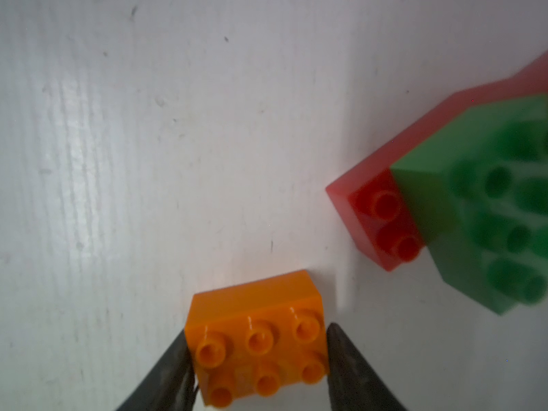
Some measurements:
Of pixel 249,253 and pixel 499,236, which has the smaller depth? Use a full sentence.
Of pixel 249,253 and pixel 499,236, the lower depth value goes to pixel 499,236.
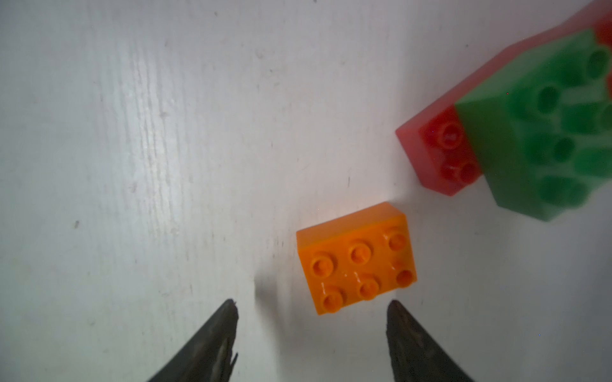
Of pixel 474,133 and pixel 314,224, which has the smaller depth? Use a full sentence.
Of pixel 474,133 and pixel 314,224, the lower depth value goes to pixel 474,133.
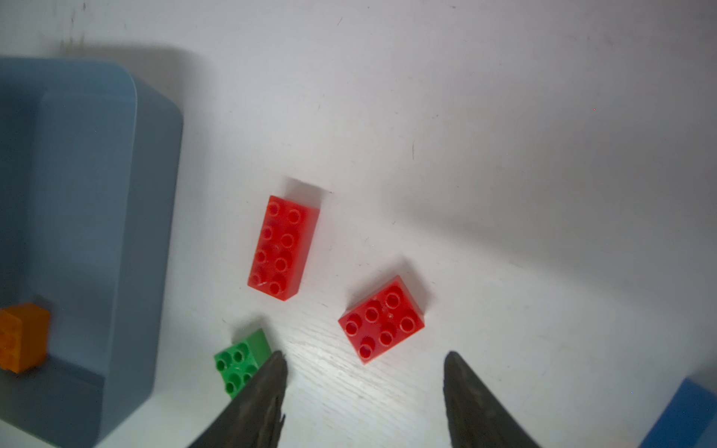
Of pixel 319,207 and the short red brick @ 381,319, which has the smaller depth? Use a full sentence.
Of pixel 319,207 and the short red brick @ 381,319, the lower depth value goes to the short red brick @ 381,319.
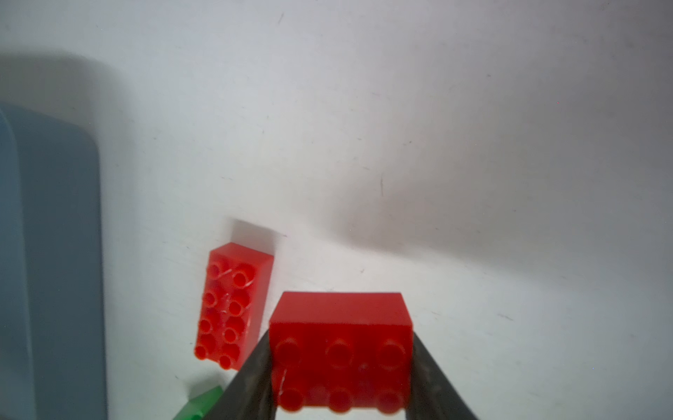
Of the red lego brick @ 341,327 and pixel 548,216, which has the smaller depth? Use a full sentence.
Of the red lego brick @ 341,327 and pixel 548,216, the lower depth value goes to the red lego brick @ 341,327.
